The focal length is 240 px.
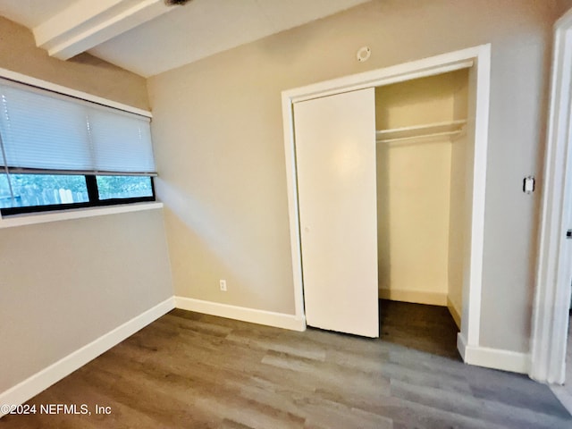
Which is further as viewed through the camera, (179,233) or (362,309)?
(179,233)

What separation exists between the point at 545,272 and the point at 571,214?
362 mm

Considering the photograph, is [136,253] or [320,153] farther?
[136,253]

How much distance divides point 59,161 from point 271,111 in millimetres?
1698

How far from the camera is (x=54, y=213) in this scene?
1751 millimetres

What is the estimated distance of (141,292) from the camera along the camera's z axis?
240cm

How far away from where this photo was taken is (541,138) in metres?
1.38

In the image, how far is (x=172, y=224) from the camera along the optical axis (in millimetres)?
2619

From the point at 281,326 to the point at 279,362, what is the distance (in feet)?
1.45

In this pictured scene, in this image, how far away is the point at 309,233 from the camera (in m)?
2.06

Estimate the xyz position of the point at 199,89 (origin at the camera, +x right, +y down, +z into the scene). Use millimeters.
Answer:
(-823, -1190, 2248)

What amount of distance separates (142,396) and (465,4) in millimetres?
3222

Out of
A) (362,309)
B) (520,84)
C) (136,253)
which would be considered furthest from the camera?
(136,253)

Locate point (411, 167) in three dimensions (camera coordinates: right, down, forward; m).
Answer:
(1.29, -0.48, 2.43)

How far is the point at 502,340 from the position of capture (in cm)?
158

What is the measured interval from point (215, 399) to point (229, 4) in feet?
8.54

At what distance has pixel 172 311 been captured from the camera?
2.69 meters

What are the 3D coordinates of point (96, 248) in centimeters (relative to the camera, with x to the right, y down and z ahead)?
(-164, 29, 203)

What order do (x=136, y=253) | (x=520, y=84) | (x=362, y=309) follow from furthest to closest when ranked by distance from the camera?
(x=136, y=253) → (x=362, y=309) → (x=520, y=84)

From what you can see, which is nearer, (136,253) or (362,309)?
(362,309)

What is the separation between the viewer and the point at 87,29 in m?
1.56

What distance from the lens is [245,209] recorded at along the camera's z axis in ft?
7.32

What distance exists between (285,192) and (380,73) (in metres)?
1.11
